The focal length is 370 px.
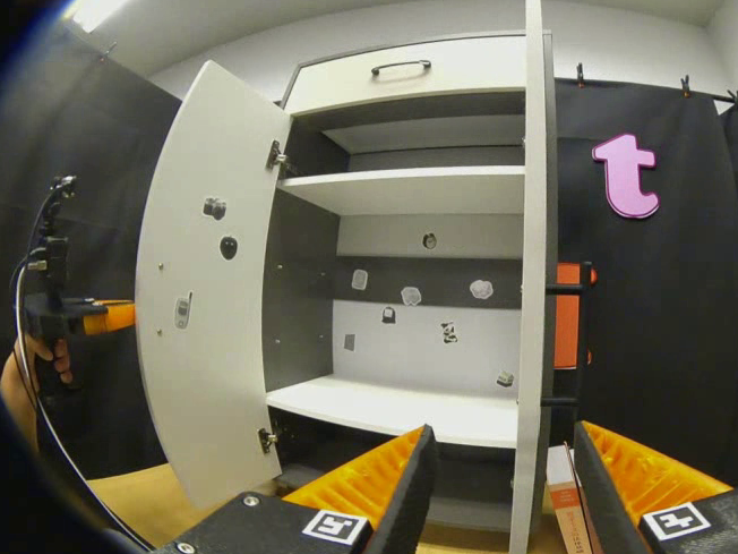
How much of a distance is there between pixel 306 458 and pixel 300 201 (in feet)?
1.928

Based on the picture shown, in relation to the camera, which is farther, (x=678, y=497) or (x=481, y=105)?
(x=481, y=105)

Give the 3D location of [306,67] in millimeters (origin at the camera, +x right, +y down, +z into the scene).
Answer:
(-179, -489, 658)

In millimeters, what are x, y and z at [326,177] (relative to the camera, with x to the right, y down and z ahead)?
(-83, -192, 615)

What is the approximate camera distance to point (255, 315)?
2.017 feet

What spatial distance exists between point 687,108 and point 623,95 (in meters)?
0.241

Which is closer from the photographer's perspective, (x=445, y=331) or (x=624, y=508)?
(x=624, y=508)

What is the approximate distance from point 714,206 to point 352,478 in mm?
1132

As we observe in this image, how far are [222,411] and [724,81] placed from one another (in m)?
2.482

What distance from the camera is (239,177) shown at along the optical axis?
0.562 m

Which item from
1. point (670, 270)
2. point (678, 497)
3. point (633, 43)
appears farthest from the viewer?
point (633, 43)

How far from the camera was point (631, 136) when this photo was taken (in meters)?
0.770

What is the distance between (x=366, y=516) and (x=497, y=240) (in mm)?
717

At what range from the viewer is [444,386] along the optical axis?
2.499 ft

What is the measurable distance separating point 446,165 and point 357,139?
0.215m

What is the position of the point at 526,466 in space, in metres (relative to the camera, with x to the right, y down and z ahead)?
(0.095, 0.151, 0.202)

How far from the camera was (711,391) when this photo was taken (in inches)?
23.50

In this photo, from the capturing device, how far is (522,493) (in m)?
0.199

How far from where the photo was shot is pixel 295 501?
9.2cm

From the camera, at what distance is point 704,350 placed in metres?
0.626

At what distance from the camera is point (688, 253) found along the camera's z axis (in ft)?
2.220

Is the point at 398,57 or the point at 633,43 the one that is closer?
the point at 398,57

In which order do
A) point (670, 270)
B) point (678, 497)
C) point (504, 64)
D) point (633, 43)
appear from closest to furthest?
point (678, 497), point (504, 64), point (670, 270), point (633, 43)
